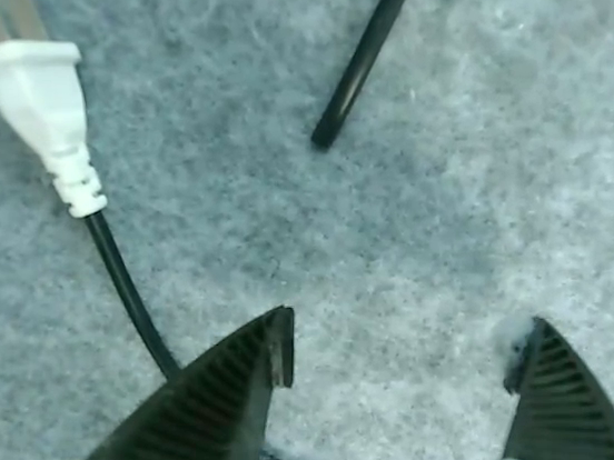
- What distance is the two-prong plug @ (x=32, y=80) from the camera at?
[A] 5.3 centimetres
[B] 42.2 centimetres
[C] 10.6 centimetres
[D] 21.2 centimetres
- C
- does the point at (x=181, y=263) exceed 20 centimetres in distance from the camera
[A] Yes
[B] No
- B
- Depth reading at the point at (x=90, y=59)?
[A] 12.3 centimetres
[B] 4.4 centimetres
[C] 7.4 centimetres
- A
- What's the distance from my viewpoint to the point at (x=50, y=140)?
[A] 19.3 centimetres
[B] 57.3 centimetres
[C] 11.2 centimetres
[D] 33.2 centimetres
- C
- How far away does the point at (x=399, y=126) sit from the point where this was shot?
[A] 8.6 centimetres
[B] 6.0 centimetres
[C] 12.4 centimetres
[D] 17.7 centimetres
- C
